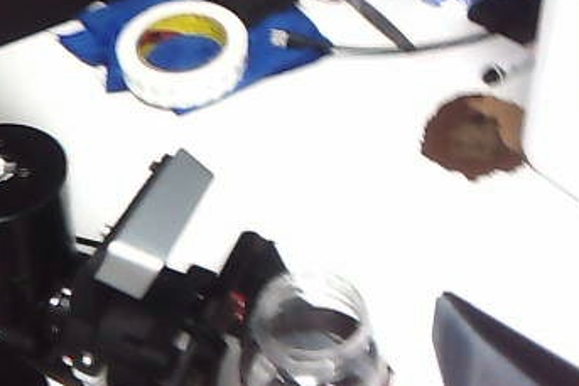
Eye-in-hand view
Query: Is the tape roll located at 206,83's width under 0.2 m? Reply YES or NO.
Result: YES
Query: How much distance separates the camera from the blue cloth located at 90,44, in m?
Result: About 0.767 m.
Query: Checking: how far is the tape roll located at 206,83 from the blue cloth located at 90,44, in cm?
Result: It comes to 16.7 cm.
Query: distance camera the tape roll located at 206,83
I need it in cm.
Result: Its depth is about 65.1 cm.
